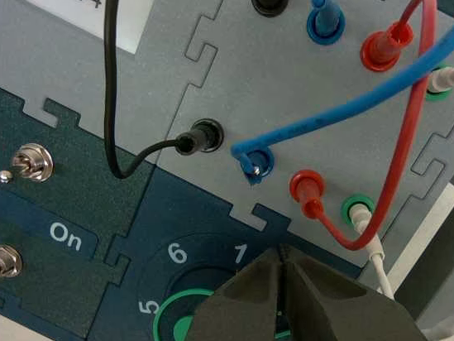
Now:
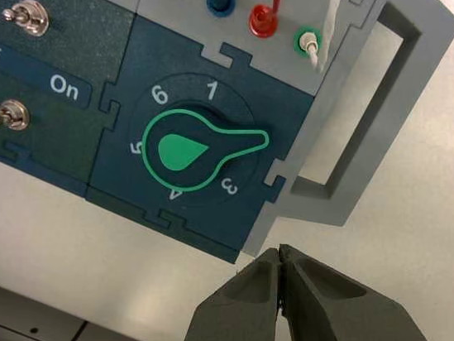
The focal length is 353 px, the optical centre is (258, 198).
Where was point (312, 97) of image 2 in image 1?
[359, 268]
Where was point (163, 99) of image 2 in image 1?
[181, 258]
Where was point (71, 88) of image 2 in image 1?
[73, 238]
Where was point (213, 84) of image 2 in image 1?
[242, 247]
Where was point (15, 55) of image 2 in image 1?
[11, 198]
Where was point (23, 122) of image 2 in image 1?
[15, 270]
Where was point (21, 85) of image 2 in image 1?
[16, 230]
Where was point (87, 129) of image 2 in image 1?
[89, 282]
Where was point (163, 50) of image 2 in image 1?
[185, 207]
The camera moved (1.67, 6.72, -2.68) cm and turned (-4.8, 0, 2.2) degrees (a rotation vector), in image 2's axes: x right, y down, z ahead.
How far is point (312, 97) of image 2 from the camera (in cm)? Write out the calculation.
Match in image 1: (359, 268)
Lens distortion: small
Corrected for the turn = (359, 268) rotated by (4.8, 0, -2.2) degrees = (360, 234)
Parallax in y = 234 - 97 = 137 px
Pixels from centre = 234 - 198 = 36 px
Depth = (focal length * move down - pixels from centre * move ahead) / parallax = (353 * 6.72 - 36 * (-2.68)) / 137 = (2372.16 - (-96.48)) / 137 = 2468.64 / 137 = 18.0 cm
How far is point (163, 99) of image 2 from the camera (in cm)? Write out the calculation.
Match in image 1: (181, 258)
Lens distortion: small
Corrected for the turn = (181, 258) rotated by (4.8, 0, -2.2) degrees = (184, 231)
Parallax in y = 231 - 99 = 132 px
Pixels from centre = 231 - 198 = 33 px
Depth = (focal length * move down - pixels from centre * move ahead) / parallax = (353 * 6.72 - 33 * (-2.68)) / 132 = (2372.16 - (-88.44)) / 132 = 2460.6 / 132 = 18.6 cm
